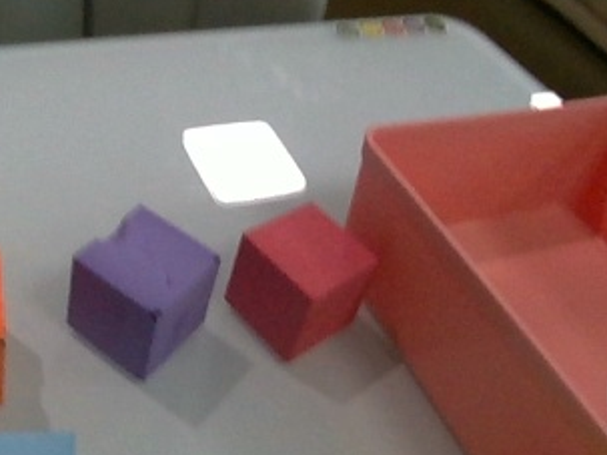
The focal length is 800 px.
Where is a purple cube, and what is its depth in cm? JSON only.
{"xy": [143, 279], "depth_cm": 42.2}
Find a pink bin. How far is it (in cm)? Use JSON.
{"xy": [543, 239], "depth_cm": 59.6}
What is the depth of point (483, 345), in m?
0.416
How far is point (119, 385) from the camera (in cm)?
44.5
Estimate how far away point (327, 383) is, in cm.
47.2
